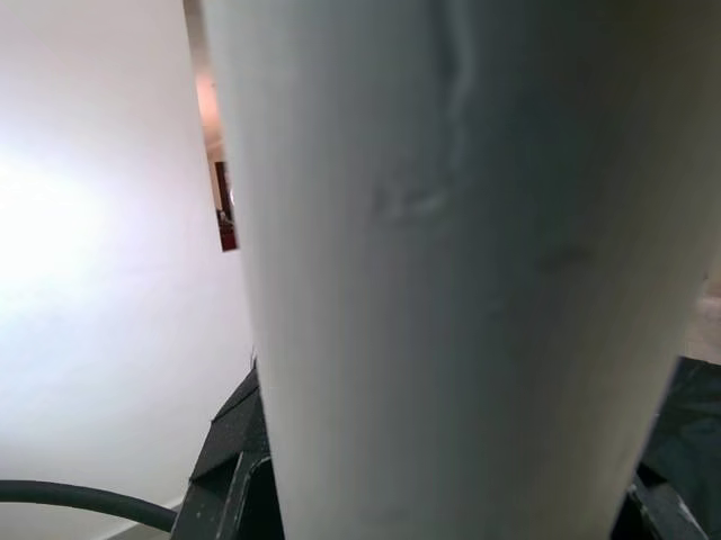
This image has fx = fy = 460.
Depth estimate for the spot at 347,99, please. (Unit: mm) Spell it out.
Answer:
Forty-one millimetres.
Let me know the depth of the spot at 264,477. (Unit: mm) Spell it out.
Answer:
Sixty-five millimetres.
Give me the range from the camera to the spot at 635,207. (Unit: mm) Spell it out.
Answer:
Forty-three millimetres.
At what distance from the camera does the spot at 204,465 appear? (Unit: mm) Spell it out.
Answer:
Sixty-seven millimetres.
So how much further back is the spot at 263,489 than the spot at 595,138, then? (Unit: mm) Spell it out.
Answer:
Twenty-four millimetres.
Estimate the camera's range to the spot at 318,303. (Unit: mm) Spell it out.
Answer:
Forty-nine millimetres.
